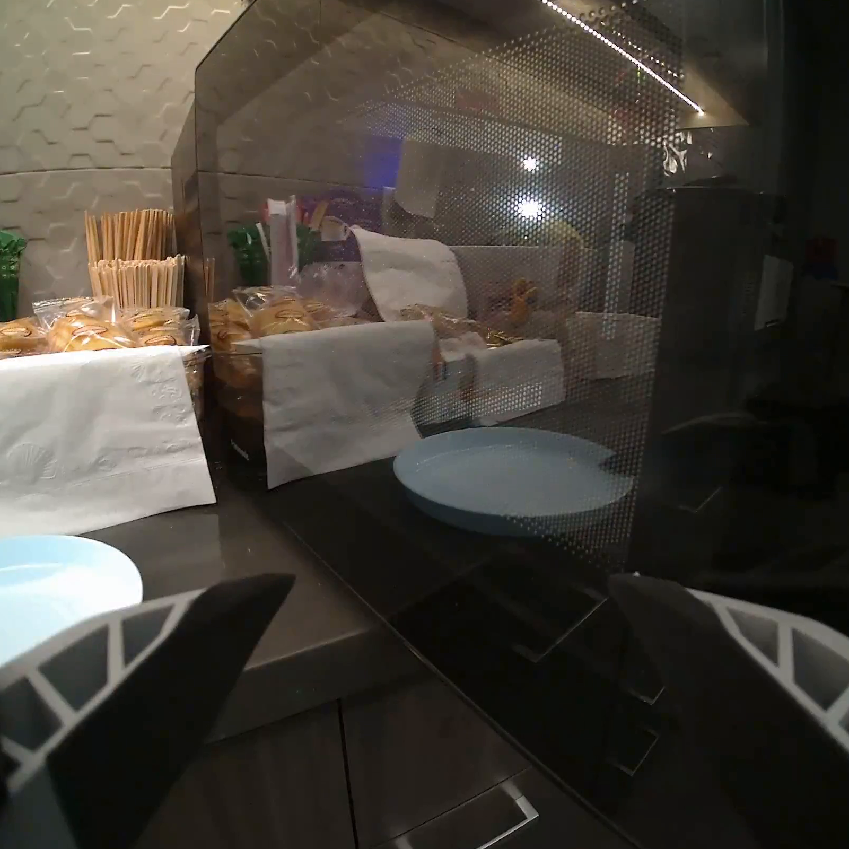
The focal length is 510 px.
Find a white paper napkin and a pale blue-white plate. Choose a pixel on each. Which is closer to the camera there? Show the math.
White paper napkin: at (82, 440), depth ≈ 31.4 cm
Pale blue-white plate: at (487, 480), depth ≈ 16.6 cm
Depths: 16.6 < 31.4
Closer to the camera: pale blue-white plate
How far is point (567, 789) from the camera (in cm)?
15.5
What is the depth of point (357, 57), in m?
0.172
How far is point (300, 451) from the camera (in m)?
0.281
